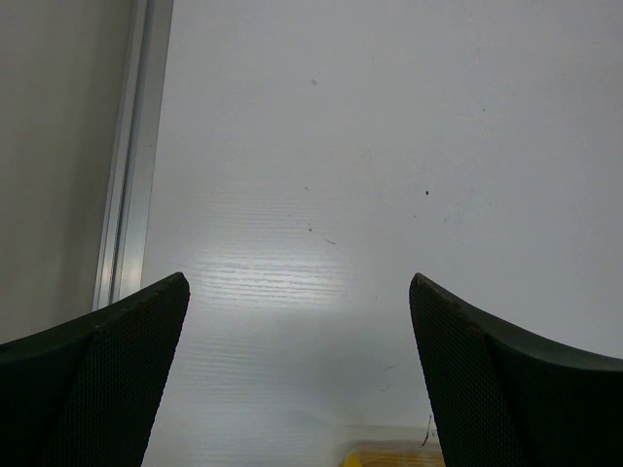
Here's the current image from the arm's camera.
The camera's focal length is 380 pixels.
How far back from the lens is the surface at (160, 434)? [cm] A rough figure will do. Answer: 32 centimetres
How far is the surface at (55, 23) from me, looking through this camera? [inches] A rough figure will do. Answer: 15 inches
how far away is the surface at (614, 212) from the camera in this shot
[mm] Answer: 384 millimetres
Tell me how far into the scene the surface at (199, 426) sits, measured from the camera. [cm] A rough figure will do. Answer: 33 centimetres
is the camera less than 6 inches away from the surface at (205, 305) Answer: no
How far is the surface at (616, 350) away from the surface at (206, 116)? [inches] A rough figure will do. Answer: 18 inches
